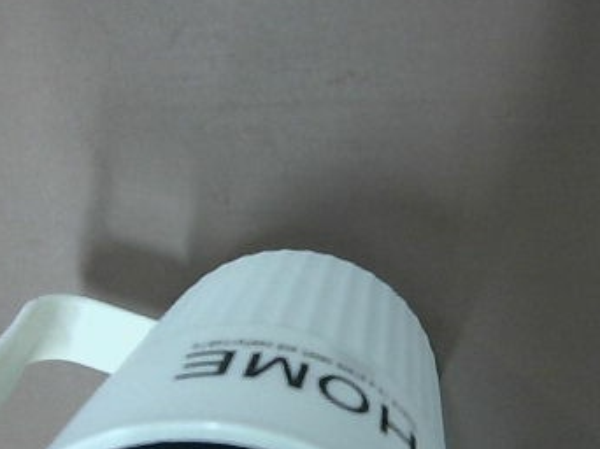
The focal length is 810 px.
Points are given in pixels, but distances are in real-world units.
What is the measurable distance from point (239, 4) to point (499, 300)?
10.3 centimetres

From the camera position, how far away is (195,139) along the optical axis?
0.715ft

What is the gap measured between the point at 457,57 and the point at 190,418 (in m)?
0.120

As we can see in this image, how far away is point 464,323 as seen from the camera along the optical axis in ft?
0.738

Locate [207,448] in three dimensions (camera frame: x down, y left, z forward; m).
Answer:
(0.061, 0.025, 0.220)

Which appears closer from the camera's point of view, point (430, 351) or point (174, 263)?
point (430, 351)

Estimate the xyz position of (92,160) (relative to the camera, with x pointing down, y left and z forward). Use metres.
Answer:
(-0.017, 0.054, 0.223)

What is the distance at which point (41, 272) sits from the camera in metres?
0.234

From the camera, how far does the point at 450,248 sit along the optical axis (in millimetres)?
219

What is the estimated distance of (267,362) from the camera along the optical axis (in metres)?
0.143

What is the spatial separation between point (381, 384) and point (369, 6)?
98mm

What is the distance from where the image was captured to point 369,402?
0.142 metres

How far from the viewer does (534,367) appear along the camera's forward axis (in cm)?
22.6

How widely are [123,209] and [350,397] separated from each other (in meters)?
0.108

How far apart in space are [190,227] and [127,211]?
17 mm

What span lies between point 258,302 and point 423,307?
0.070 meters

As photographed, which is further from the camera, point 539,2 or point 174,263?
point 174,263

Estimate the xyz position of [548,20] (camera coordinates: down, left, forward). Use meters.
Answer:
(-0.050, -0.061, 0.198)

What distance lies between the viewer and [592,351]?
22.3 centimetres

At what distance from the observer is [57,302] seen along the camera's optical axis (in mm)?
223

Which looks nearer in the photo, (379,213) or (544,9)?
(544,9)
